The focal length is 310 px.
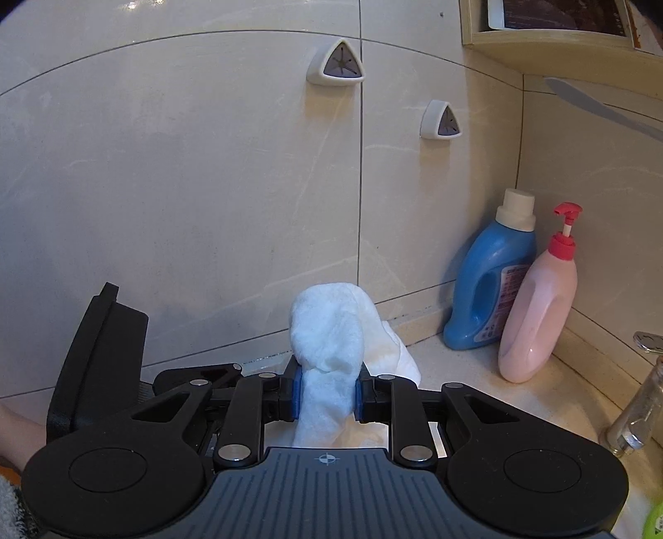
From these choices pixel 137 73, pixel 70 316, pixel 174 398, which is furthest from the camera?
pixel 70 316

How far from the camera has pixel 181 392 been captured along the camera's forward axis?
0.261 feet

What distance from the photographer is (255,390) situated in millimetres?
85

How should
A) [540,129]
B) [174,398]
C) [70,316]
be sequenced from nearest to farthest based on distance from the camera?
1. [174,398]
2. [70,316]
3. [540,129]

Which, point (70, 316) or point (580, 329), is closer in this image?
point (70, 316)

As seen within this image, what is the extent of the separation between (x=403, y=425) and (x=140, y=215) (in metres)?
0.253

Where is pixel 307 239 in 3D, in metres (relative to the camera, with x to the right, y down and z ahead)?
(-0.019, -0.049, 0.308)

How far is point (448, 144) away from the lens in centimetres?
32.6

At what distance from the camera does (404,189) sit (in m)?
0.330

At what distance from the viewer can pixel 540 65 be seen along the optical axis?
0.826 ft

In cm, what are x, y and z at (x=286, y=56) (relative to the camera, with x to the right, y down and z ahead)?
(-3.4, -20.1, 21.2)

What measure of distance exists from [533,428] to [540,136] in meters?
0.474

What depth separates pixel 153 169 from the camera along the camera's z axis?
0.696ft

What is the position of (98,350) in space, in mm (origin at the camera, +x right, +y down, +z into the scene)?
(-92, 25, 99)

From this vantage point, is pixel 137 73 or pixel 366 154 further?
pixel 366 154

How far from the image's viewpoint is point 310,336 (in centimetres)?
13.8

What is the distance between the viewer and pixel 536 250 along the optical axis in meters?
0.369

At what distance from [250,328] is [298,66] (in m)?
0.265

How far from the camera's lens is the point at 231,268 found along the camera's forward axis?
0.286 m

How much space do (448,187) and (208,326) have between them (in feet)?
1.071

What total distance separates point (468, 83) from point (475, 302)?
292 millimetres

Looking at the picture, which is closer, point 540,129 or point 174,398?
point 174,398

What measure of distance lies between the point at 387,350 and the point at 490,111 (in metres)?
0.384
